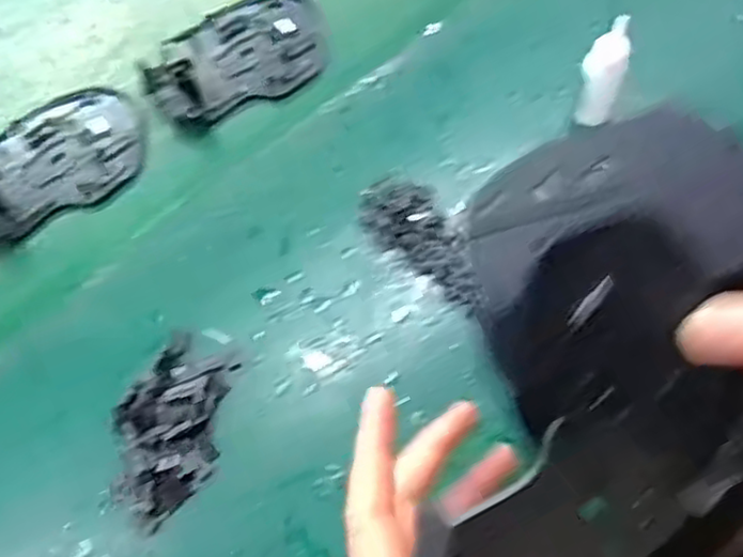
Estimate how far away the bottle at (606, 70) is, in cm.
40.5
